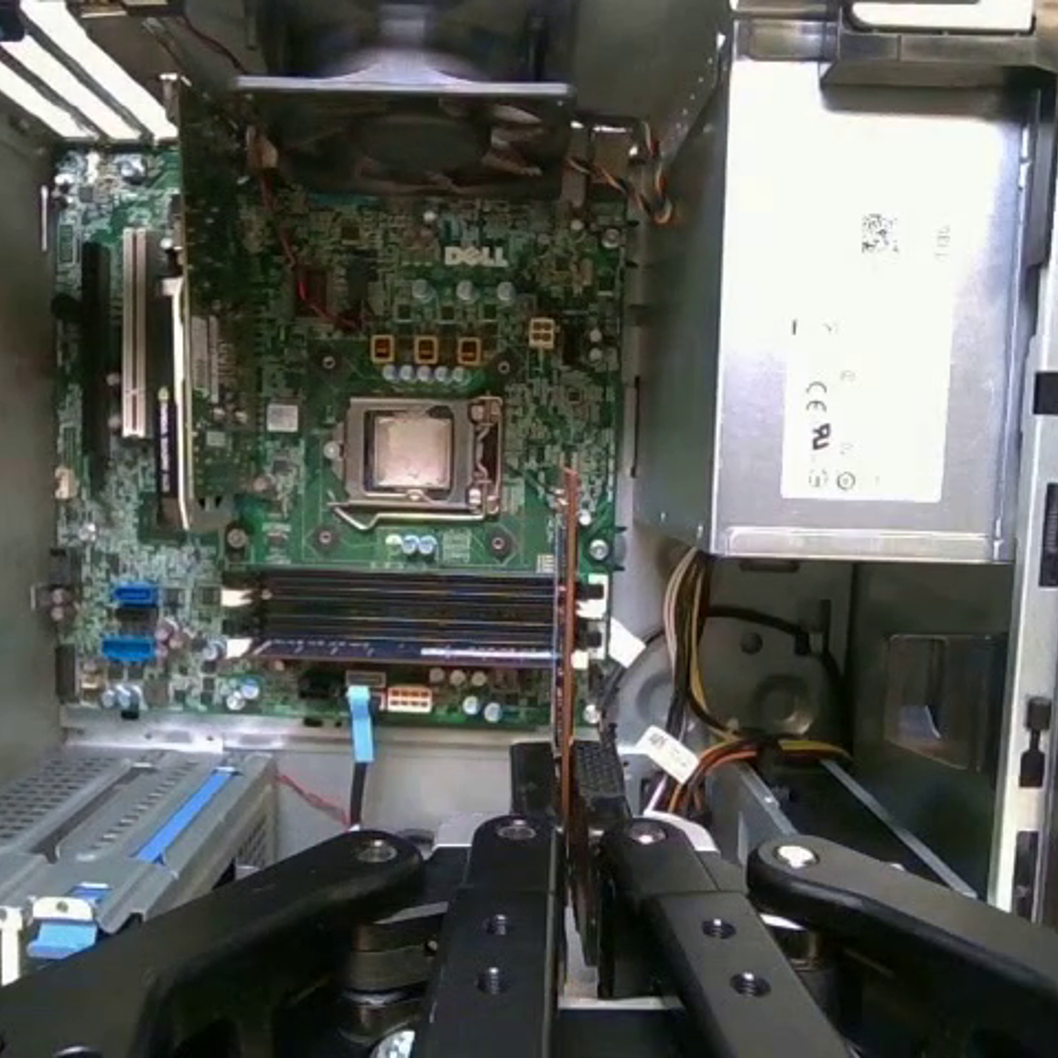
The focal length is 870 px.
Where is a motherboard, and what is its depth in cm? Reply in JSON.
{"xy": [338, 408], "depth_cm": 37.5}
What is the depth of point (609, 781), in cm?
14.9
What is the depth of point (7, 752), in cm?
35.2
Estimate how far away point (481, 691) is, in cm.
38.0
